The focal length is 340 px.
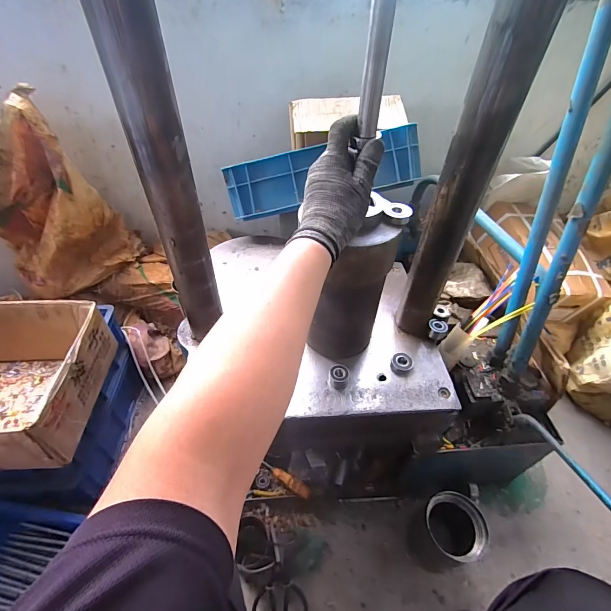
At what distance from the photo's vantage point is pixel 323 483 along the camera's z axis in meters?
0.836

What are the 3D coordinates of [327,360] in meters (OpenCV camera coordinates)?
(0.039, 0.098, 0.613)

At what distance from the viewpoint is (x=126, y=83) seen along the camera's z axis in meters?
0.346

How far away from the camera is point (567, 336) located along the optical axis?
3.379ft

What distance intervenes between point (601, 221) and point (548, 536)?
0.914m

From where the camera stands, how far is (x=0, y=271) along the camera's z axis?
1.287 m

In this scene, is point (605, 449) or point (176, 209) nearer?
point (176, 209)

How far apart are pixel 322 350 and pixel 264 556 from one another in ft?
1.477

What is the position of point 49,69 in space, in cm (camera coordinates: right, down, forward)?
(-63.8, -58.8, 85.1)

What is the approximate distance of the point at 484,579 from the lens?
76.1 centimetres

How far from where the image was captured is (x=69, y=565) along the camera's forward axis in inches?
6.57

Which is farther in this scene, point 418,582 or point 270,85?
point 270,85

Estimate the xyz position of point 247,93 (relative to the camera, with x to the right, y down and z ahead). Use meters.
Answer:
(-0.156, -0.571, 0.919)

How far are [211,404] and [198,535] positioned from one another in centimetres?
7.2

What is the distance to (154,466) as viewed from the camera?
20.0cm

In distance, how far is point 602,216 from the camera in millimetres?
1048

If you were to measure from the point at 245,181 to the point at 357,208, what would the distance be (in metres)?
0.466

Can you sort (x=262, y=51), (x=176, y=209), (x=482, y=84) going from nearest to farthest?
(x=482, y=84) < (x=176, y=209) < (x=262, y=51)

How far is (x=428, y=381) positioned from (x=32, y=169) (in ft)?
3.444

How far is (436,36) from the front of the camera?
2.776 feet

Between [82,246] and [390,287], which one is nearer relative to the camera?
[390,287]

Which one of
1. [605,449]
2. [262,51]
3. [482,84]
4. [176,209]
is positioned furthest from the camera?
[605,449]

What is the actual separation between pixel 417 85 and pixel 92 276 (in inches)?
42.72
